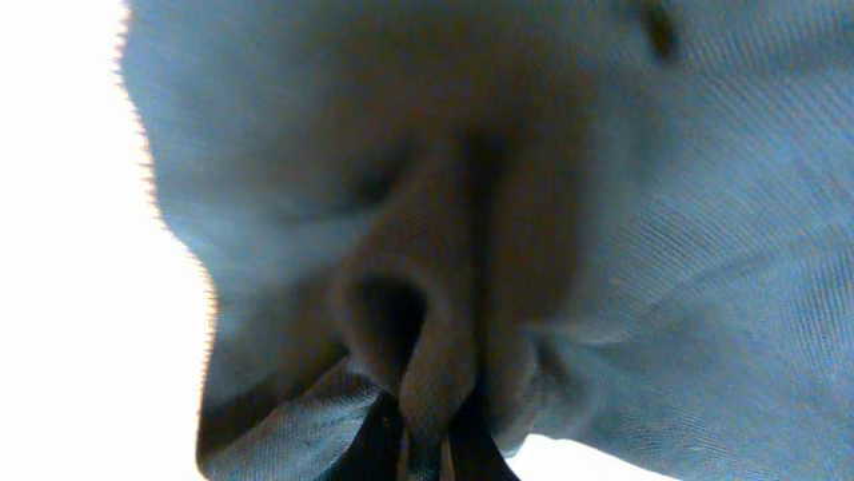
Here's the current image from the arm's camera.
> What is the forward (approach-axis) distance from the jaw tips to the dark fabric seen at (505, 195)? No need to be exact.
1 inch
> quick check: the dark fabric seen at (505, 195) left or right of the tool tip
right
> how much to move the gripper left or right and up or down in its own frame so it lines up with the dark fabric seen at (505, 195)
right 1.9 cm and up 3.7 cm
